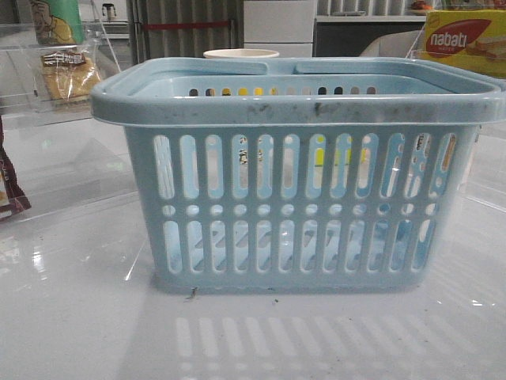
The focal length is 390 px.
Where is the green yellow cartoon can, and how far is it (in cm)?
(54, 22), 57.1 cm
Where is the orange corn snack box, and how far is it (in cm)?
(447, 157), 29.4 cm
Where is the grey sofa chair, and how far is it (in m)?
(400, 43), 1.626 m
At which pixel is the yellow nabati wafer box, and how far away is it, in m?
(473, 38), 0.586 m
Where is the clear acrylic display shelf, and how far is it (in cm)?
(477, 50), 58.3 cm
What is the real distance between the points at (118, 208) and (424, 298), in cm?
37.3
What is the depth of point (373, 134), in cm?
28.2
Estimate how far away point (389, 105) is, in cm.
25.5
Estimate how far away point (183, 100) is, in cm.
25.2
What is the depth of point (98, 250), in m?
0.421
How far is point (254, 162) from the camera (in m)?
0.292
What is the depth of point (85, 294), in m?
0.356
